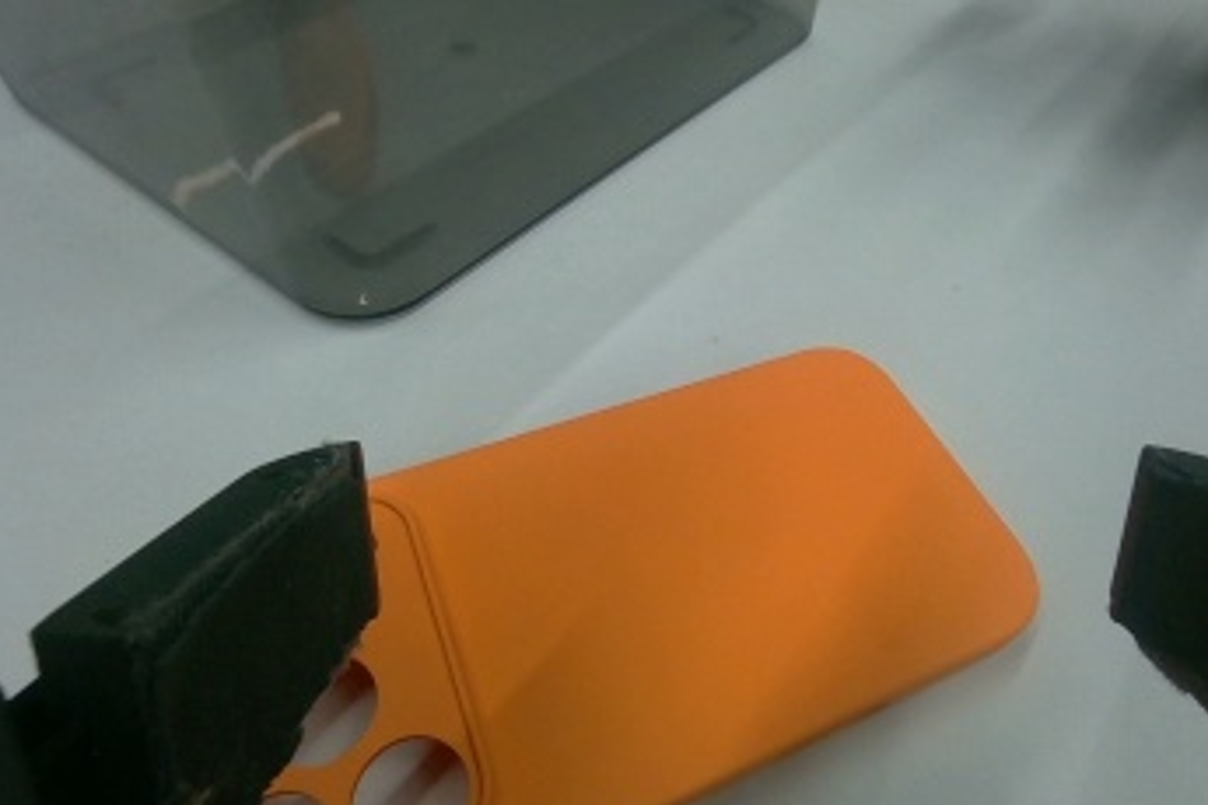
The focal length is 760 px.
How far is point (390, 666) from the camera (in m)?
0.12
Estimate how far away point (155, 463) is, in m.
0.16
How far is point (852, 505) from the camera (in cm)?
15.4
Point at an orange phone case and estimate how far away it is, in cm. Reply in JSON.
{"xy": [719, 561], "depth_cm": 14.3}
